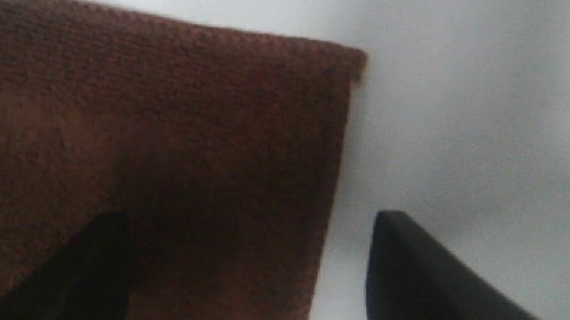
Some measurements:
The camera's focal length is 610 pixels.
Work out how far left or right the dark brown towel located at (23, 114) is from the claw. Use a full sentence.
Measured left/right from the fingertips, the dark brown towel sits 42 mm left.

